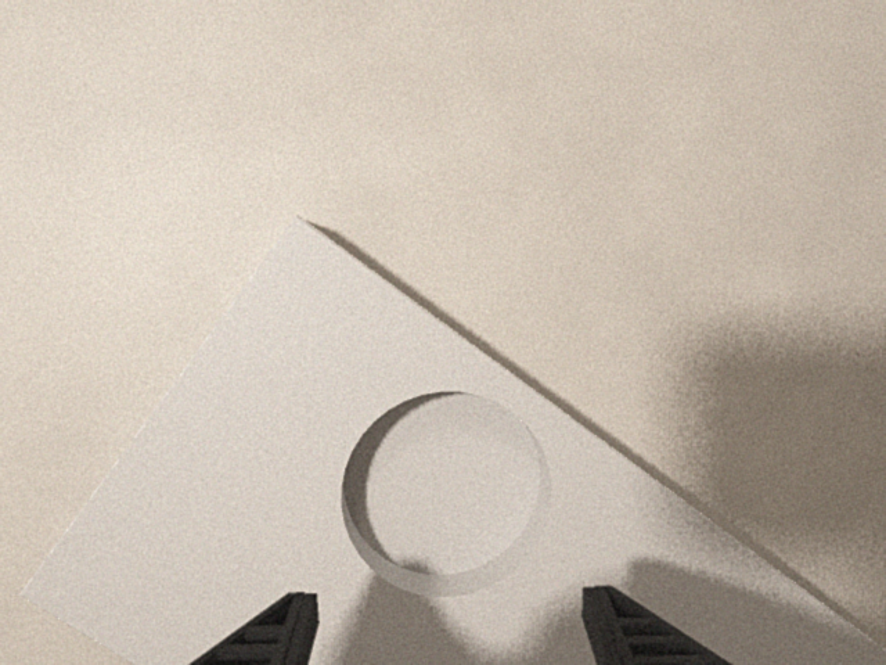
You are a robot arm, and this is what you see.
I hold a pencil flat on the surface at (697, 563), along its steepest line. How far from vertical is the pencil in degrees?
90

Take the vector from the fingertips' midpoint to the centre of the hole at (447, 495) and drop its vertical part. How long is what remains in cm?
1.0

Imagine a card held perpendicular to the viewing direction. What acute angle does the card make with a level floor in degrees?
8

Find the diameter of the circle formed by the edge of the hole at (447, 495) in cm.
5.3

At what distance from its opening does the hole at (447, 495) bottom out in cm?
1.2

